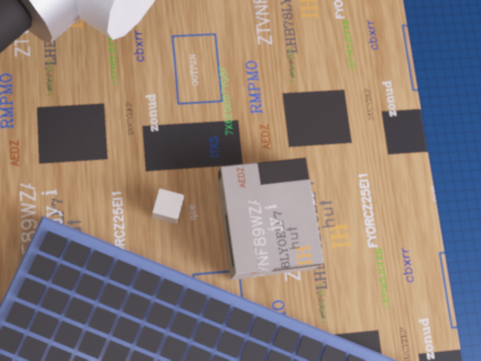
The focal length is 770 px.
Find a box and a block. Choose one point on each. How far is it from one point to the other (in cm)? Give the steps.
Box: pixel (268, 218), depth: about 58.7 cm
Block: pixel (167, 206), depth: about 59.7 cm
Difference across the image: about 7.8 cm
Depth difference = 59.7 - 58.7 = 1.0 cm
Distance = sqrt(difference across the image^2 + depth difference^2) = sqrt(7.8^2 + 1.0^2) = 7.9 cm
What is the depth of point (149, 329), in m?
0.575
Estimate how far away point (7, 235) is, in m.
0.597
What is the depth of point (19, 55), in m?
0.634
